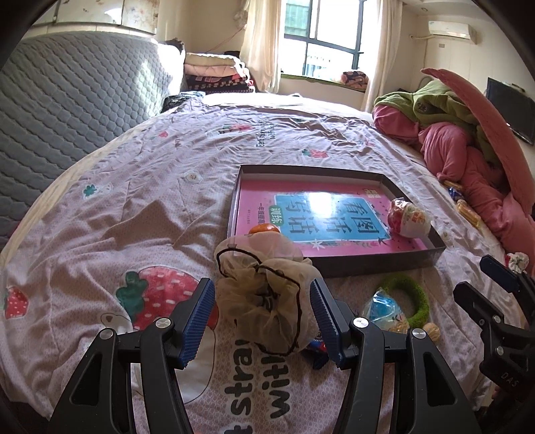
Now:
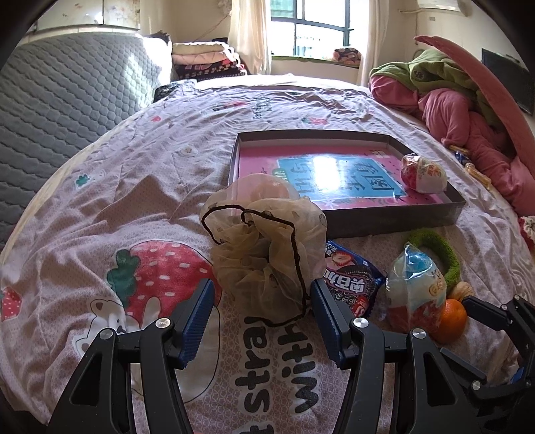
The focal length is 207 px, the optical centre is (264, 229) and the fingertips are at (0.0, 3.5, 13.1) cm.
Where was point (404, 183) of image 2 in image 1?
[389, 226]
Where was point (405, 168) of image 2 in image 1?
[391, 213]
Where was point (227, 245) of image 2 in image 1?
[234, 282]
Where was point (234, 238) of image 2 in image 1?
[242, 278]
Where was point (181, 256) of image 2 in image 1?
[185, 284]
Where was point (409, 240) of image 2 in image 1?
[383, 284]
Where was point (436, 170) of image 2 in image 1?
[420, 217]
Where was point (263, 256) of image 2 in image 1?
[263, 295]
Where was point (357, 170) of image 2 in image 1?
[347, 211]
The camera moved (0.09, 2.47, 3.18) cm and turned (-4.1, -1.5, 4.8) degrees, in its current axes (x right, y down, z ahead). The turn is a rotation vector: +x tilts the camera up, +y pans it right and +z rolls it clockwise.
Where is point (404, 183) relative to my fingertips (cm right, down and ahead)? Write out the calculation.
Same point in image 1: (389, 226)
Lens distortion: too large to triangulate
Depth: about 23.7 cm
Right of the camera: about 19.7 cm
Down from the camera: about -6.5 cm
Offset = (right, down, depth) - fingertips = (19.7, -6.5, 23.7) - (0.0, 3.5, 13.1) = (19.7, -10.0, 10.6) cm
Would the fingertips close on that exact spot? no
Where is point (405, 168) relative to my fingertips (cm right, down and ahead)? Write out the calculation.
Same point in image 1: (391, 213)
Lens distortion: too large to triangulate
Depth: about 22.7 cm
Right of the camera: about 19.3 cm
Down from the camera: about -8.3 cm
Offset = (right, down, depth) - fingertips = (19.3, -8.3, 22.7) - (0.0, 3.5, 13.1) = (19.3, -11.8, 9.6) cm
Would the fingertips close on that exact spot? no
